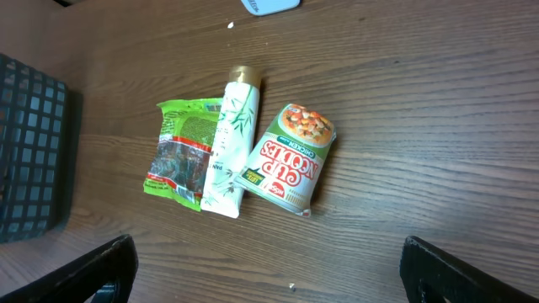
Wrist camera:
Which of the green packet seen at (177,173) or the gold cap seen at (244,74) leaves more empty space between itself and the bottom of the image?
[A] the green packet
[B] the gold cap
B
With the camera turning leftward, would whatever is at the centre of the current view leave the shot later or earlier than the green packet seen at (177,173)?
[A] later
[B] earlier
B
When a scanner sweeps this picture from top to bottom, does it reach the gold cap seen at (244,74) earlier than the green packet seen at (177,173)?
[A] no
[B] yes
B
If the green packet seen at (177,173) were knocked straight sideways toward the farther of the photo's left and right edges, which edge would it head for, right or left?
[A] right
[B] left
A
